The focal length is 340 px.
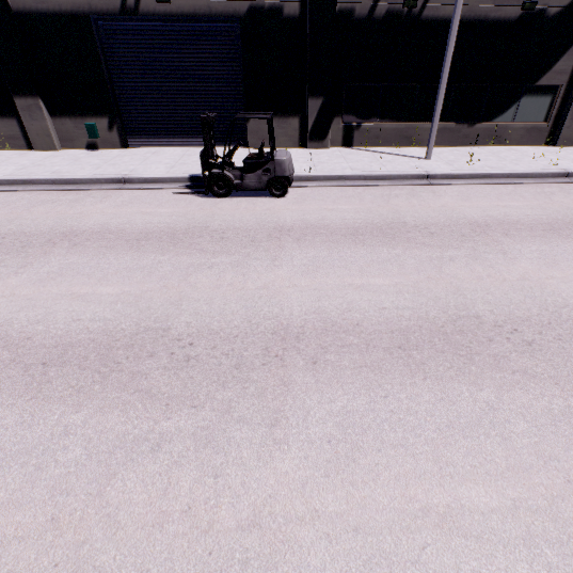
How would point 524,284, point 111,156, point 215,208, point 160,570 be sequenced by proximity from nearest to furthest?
point 160,570 < point 524,284 < point 215,208 < point 111,156

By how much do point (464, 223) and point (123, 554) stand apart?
894 cm

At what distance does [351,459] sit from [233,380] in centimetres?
177

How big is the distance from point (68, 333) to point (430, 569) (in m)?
5.43

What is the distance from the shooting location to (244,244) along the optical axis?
25.3ft

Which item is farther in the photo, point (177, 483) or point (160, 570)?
point (177, 483)

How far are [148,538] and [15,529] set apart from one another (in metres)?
1.22

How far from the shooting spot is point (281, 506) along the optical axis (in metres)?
3.35

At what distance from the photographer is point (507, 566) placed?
9.50ft

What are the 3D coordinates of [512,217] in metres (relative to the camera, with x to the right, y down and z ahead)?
(6.08, -1.87, 8.78)

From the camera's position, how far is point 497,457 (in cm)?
363

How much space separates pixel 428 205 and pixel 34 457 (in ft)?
32.0

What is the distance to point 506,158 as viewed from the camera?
502 inches

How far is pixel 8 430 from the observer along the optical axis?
411cm

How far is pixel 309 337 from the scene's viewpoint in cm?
521

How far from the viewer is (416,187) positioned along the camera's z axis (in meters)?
10.8

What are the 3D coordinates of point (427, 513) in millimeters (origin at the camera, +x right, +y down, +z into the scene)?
(1328, 2120, 3238)

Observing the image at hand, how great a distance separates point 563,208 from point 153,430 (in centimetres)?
1140

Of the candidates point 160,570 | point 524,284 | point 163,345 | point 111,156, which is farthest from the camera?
point 111,156

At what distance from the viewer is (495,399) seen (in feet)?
13.8

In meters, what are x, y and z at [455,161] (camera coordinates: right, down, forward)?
(6.40, -4.75, 12.41)

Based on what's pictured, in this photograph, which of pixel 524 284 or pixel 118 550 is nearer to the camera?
pixel 118 550

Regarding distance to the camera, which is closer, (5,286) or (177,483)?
(177,483)
